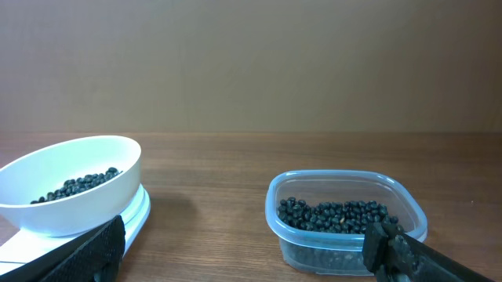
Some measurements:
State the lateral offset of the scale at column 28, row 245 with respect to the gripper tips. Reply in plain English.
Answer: 264 millimetres left to line up with the scale at column 28, row 245.
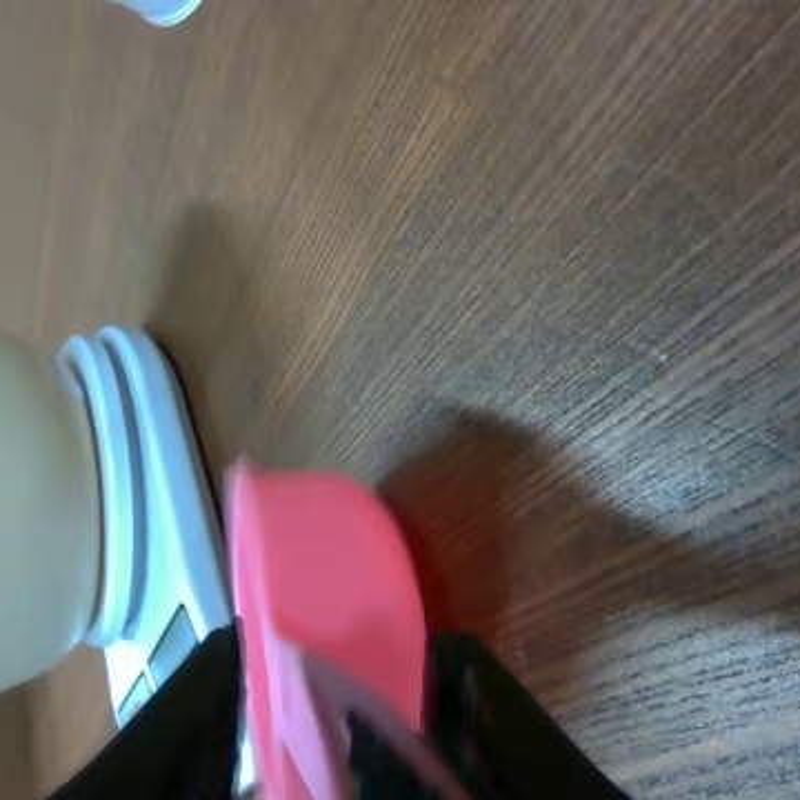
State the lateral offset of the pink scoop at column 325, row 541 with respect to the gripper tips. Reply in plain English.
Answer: 4 millimetres left to line up with the pink scoop at column 325, row 541.
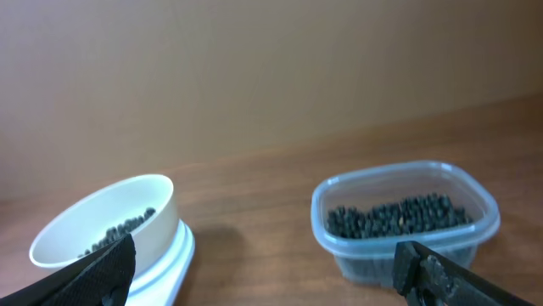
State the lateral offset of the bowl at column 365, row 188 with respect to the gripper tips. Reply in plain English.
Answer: 112 millimetres right to line up with the bowl at column 365, row 188.
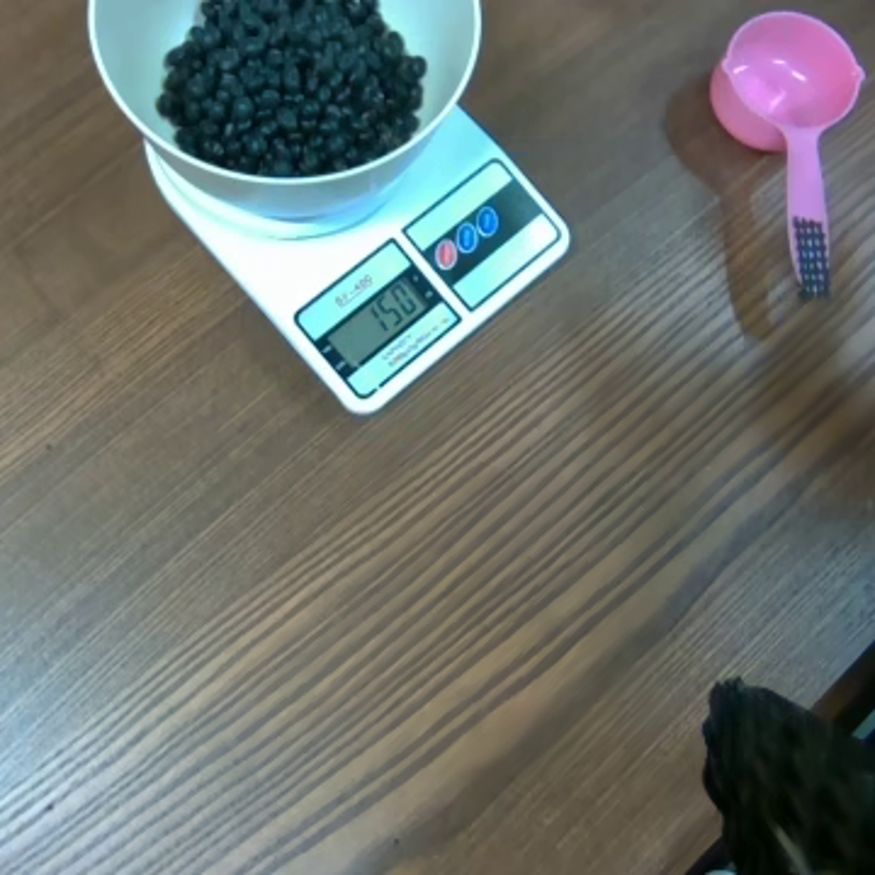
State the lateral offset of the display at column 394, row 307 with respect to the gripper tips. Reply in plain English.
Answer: 18 millimetres right to line up with the display at column 394, row 307.
